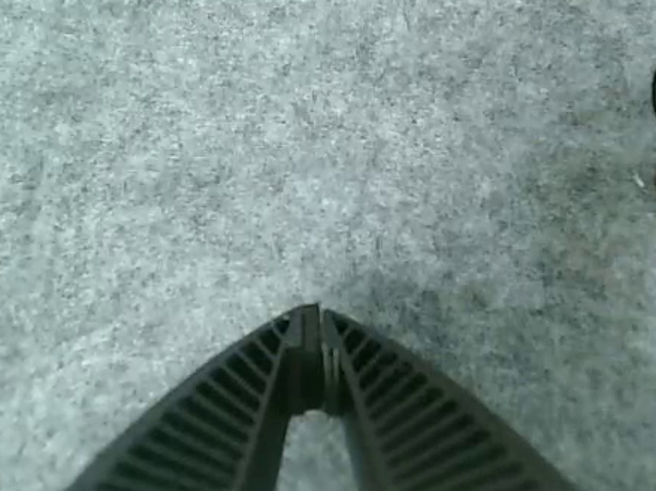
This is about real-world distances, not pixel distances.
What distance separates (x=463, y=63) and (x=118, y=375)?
0.113m

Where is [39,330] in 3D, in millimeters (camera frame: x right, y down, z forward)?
(-66, 19, 161)

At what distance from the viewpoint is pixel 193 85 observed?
174 mm

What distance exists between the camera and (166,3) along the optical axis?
0.179 m

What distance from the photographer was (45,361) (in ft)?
0.523

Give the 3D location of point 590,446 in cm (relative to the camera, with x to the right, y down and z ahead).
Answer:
(5.8, 4.4, 14.9)

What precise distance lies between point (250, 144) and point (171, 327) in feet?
0.159

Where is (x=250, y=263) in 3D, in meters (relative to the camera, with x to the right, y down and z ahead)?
(-0.018, 0.004, 0.162)

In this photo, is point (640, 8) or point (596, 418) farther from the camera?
point (640, 8)

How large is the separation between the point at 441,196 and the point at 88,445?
0.322 feet

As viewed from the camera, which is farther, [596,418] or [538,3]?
[538,3]

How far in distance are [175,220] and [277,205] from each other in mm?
25

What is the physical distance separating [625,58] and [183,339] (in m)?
0.131

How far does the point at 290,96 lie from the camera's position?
0.563 feet

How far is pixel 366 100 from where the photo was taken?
0.559 ft

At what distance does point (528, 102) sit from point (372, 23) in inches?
1.80

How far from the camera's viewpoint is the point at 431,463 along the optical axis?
0.087 metres

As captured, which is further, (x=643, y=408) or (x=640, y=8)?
(x=640, y=8)

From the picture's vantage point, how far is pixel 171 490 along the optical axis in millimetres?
86

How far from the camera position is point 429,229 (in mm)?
162

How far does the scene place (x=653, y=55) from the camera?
0.552ft
